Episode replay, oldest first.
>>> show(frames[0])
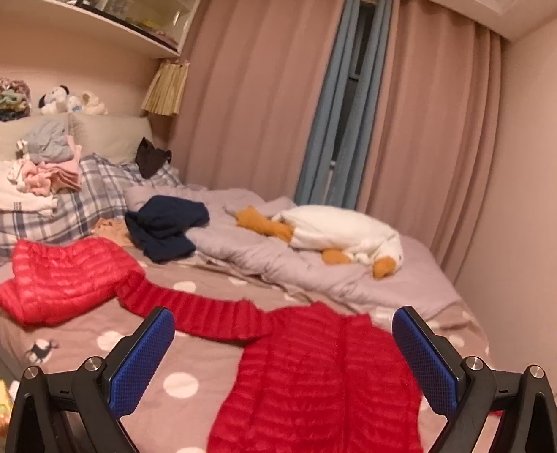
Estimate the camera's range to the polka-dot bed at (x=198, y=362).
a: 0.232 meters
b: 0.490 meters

b

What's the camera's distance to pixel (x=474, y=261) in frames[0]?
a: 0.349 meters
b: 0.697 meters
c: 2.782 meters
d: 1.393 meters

d

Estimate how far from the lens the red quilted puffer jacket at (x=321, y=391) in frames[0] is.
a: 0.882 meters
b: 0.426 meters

b

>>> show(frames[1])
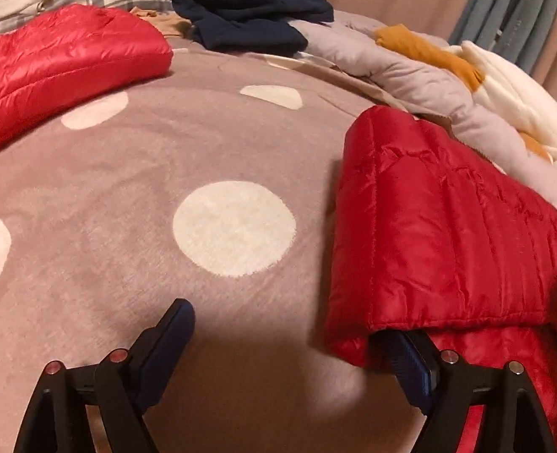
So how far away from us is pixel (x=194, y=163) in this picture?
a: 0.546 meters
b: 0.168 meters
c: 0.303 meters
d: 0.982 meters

b

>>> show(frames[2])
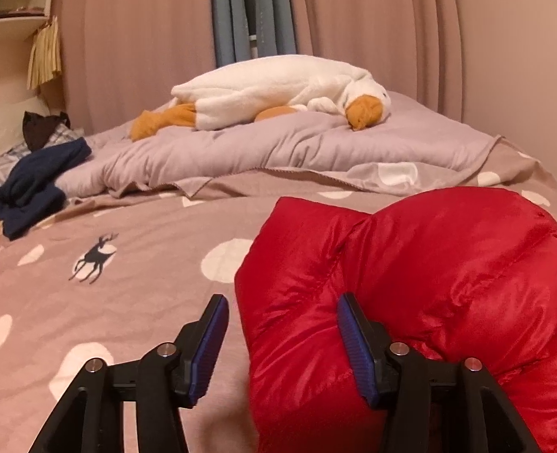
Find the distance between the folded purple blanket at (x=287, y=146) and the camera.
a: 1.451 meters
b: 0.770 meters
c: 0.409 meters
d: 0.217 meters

c

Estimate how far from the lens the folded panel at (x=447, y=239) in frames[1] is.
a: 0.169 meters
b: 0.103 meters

b

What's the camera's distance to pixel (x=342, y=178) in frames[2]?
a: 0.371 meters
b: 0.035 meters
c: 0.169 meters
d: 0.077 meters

a

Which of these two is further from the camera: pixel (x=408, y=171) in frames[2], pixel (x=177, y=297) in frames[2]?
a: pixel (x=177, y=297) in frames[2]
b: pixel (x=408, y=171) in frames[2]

b

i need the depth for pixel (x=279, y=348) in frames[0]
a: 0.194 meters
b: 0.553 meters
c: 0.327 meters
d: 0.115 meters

b

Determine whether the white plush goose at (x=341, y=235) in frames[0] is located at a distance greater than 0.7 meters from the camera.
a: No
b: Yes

b

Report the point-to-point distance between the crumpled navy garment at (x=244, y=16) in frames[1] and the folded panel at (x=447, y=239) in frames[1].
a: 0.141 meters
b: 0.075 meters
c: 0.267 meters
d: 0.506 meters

d

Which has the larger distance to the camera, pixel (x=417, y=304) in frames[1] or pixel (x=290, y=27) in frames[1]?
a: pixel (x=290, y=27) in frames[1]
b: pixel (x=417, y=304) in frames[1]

a

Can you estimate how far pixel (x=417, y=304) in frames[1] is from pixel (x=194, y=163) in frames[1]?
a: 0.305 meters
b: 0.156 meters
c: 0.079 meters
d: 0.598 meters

b

